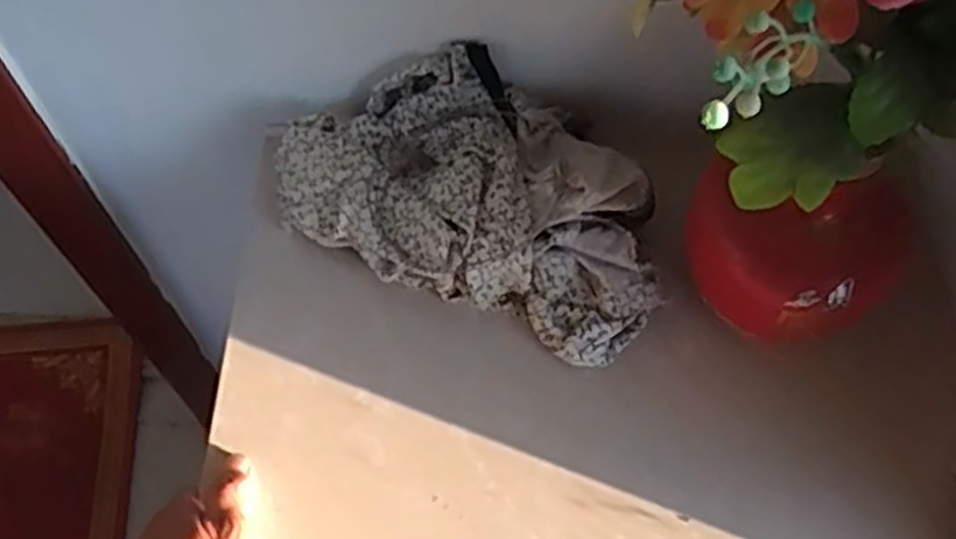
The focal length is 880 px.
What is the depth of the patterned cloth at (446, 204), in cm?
55.4
